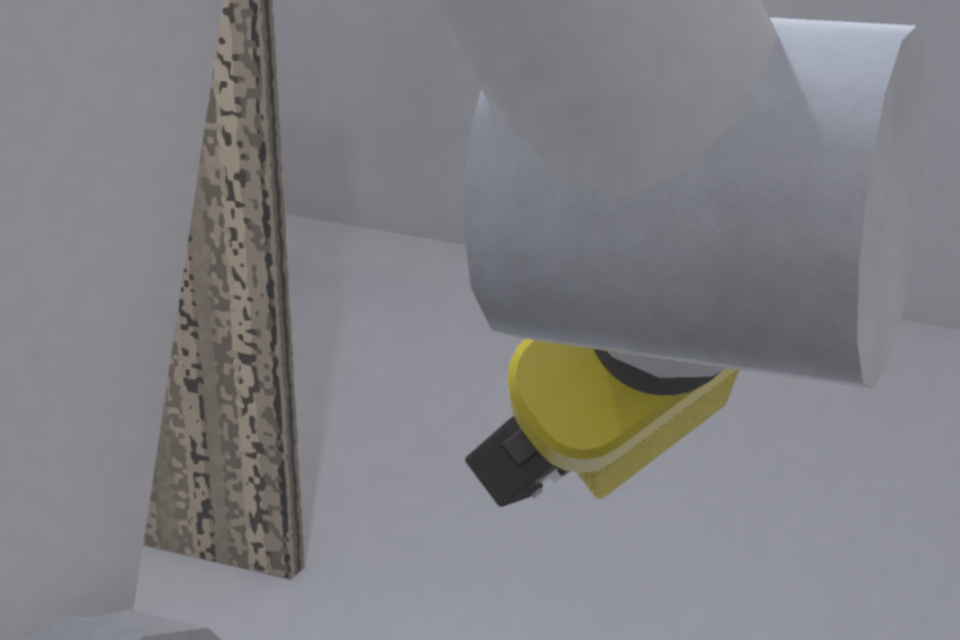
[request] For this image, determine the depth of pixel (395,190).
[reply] That's 428 centimetres.
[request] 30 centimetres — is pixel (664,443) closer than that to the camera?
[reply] no
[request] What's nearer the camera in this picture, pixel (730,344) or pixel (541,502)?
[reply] That's pixel (730,344).
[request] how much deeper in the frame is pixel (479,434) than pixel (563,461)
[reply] 253 centimetres behind.
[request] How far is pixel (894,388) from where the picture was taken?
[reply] About 323 centimetres from the camera.
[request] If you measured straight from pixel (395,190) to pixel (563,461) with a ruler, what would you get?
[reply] About 379 centimetres, straight-line.
